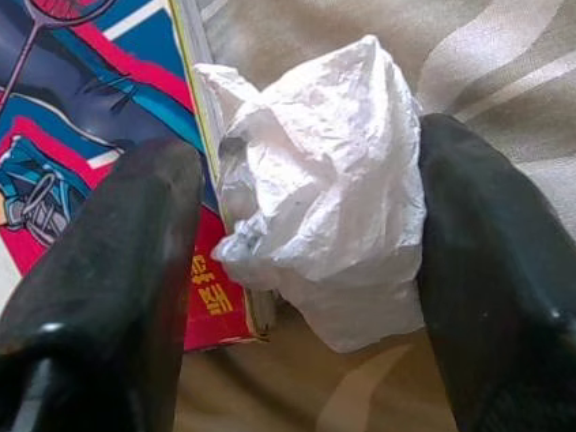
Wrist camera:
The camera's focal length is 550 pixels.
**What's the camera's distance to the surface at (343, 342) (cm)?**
The surface at (343, 342) sits about 10.5 centimetres away.

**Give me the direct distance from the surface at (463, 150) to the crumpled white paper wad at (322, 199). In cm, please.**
Somewhere around 2.4 centimetres.

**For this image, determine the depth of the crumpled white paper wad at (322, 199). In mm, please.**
That's 82 millimetres.

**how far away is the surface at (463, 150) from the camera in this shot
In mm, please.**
Maybe 86 millimetres.

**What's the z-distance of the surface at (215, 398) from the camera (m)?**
Estimated at 0.125 metres.

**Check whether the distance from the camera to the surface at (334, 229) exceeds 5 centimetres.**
yes

